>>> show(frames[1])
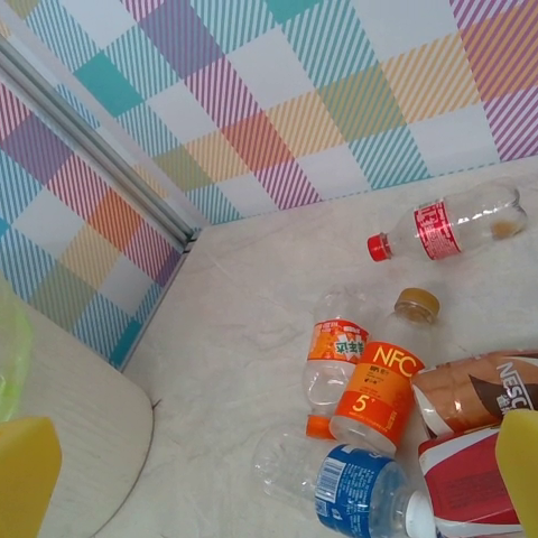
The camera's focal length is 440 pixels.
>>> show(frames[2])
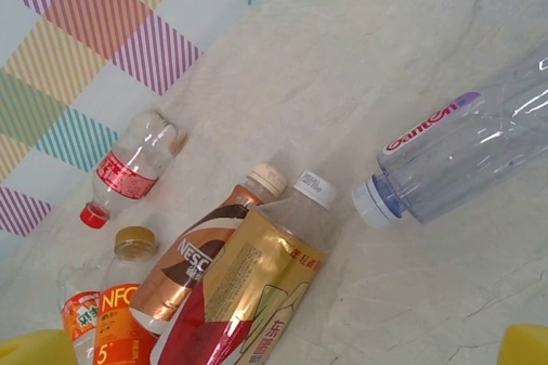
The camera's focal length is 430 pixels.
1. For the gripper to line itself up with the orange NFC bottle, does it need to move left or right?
left
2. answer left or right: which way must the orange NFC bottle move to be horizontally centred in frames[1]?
left
